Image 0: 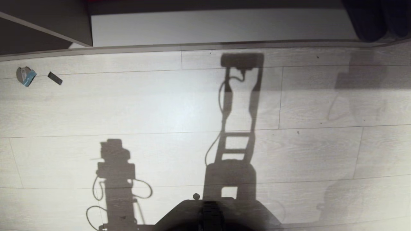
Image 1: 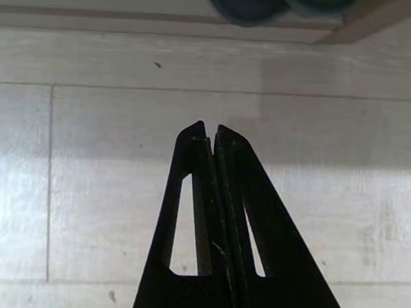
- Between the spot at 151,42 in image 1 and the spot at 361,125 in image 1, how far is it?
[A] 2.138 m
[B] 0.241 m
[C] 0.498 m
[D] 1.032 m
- [B]
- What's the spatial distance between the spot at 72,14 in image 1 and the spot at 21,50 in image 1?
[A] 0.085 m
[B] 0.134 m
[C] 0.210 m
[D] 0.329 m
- [A]
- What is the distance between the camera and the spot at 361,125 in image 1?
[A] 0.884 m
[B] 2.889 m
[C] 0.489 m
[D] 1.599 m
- [C]
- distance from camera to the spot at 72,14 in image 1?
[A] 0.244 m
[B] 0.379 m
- [B]
